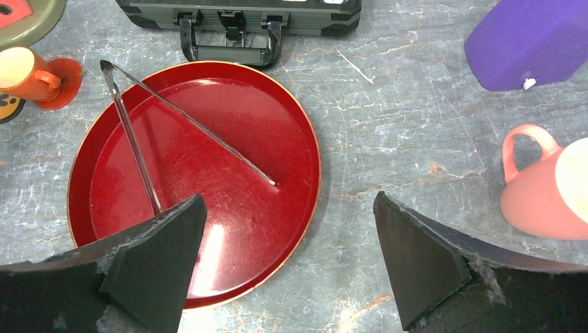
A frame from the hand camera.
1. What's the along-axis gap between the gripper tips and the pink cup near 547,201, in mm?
56 mm
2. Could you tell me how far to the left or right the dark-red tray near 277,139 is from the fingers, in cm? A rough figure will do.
2 cm to the left
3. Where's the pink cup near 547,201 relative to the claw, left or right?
right
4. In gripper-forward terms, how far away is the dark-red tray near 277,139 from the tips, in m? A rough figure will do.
0.18 m
